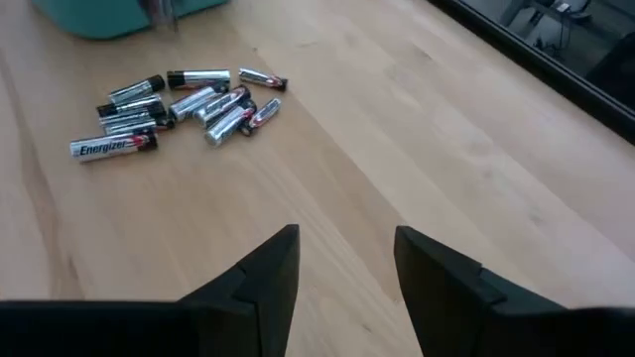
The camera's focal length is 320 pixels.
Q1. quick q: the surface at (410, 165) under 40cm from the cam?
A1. Yes

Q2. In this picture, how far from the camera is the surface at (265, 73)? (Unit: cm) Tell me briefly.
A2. Approximately 28.4cm.

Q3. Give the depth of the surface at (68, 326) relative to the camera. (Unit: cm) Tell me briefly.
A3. Roughly 3.5cm from the viewpoint.

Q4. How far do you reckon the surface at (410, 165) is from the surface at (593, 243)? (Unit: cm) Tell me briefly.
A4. About 15.7cm.

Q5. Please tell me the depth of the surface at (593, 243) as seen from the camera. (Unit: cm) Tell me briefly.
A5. Somewhere near 25.3cm.

